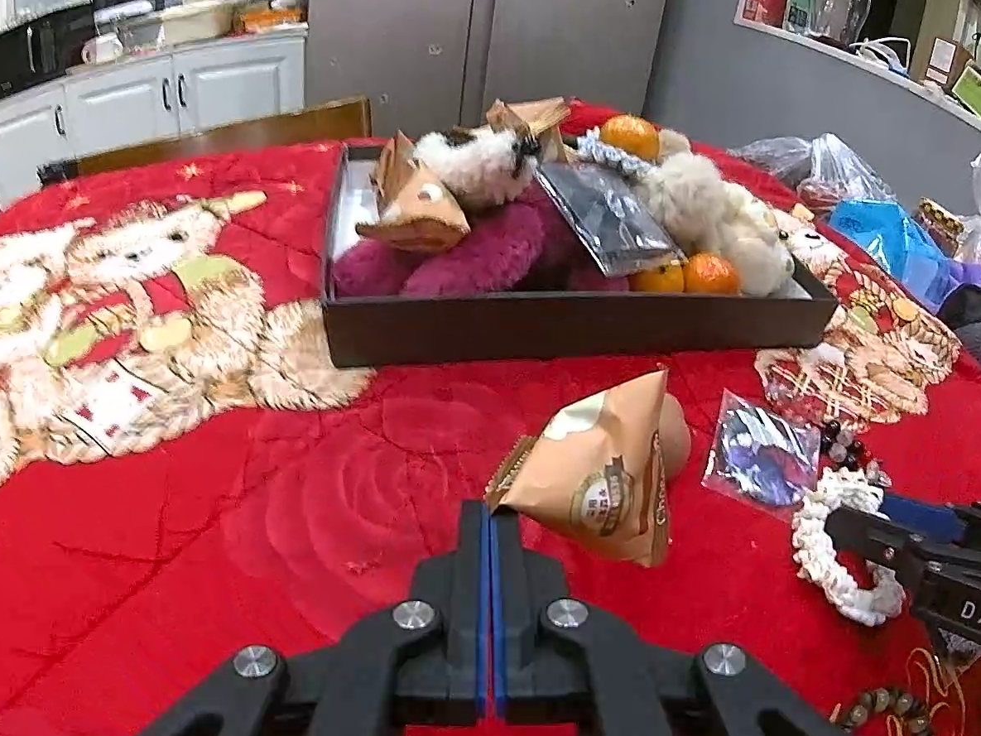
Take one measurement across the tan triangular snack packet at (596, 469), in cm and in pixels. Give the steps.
True span ~ 4.3 cm
Edge pixels: (497, 471), (663, 468)
Span in pixels = sqrt((663 - 497)**2 + (471 - 468)**2) = 166 px
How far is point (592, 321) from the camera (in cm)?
24.1
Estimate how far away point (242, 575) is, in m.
0.15
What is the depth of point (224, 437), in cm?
19.4
